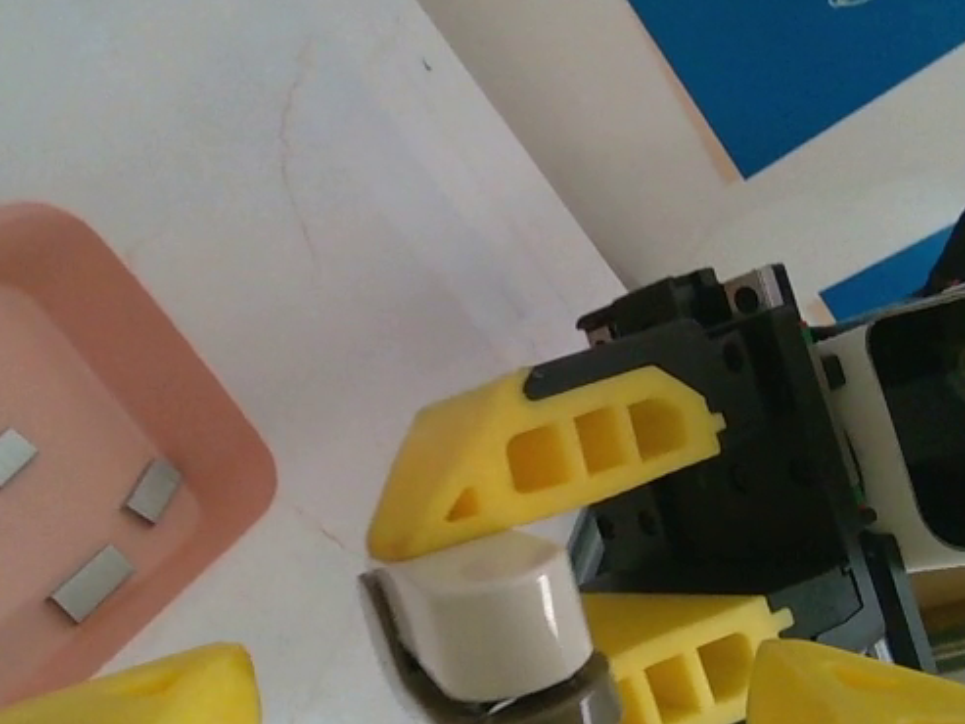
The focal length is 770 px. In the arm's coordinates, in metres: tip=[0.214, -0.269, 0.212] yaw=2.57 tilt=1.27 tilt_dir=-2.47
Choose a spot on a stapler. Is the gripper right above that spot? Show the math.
Stapler: pixel (484, 611)
Where the gripper would land: (460, 695)
Error right in the image ≈ 0.000 m
Error up in the image ≈ 0.009 m
Image right, in the arm's axes = (cos(yaw), sin(yaw)) = (cos(2.57), sin(2.57)) = (-0.841, 0.541)
Image up, in the arm's axes = (-sin(yaw), cos(yaw)) = (-0.541, -0.841)
Move = error right × image right + error up × image up = 0.000 × (-0.841, 0.541) + 0.009 × (-0.541, -0.841) = (-0.005, -0.008) m
New position = tip + move = (0.214, -0.269) + (-0.005, -0.008) = (0.209, -0.277) m
Length of the move = √((-0.005)² + (-0.008)²) = 0.009 m
Lined up (within 0.02 m)? 0.009 < 0.02, so yes
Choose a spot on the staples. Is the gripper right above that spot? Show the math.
Staples: pixel (6, 454)
Where the gripper would land: (460, 695)
Error right in the image ≈ -0.035 m
Error up in the image ≈ 0.107 m
Image right, in the arm's axes = (cos(yaw), sin(yaw)) = (cos(2.57), sin(2.57)) = (-0.841, 0.541)
Image up, in the arm's axes = (-sin(yaw), cos(yaw)) = (-0.541, -0.841)
Move = error right × image right + error up × image up = -0.035 × (-0.841, 0.541) + 0.107 × (-0.541, -0.841) = (-0.028, -0.109) m
New position = tip + move = (0.214, -0.269) + (-0.028, -0.109) = (0.186, -0.378) m
Length of the move = √((-0.028)² + (-0.109)²) = 0.113 m
Lined up (within 0.02 m)? 0.113 ≥ 0.02, so no
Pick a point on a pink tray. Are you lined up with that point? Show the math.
Pink tray: pixel (226, 454)
Where the gripper would land: (460, 695)
Error right in the image ≈ 0.029 m (measured parallel to the ground, though from here the point appears left of the landing spot)
Error up in the image ≈ 0.129 m
Image right, in the arm's axes = (cos(yaw), sin(yaw)) = (cos(2.57), sin(2.57)) = (-0.841, 0.541)
Image up, in the arm's axes = (-sin(yaw), cos(yaw)) = (-0.541, -0.841)
Move = error right × image right + error up × image up = 0.029 × (-0.841, 0.541) + 0.129 × (-0.541, -0.841) = (-0.094, -0.093) m
New position = tip + move = (0.214, -0.269) + (-0.094, -0.093) = (0.120, -0.362) m
Length of the move = √((-0.094)² + (-0.093)²) = 0.132 m
Lined up (within 0.02 m)? 0.132 ≥ 0.02, so no
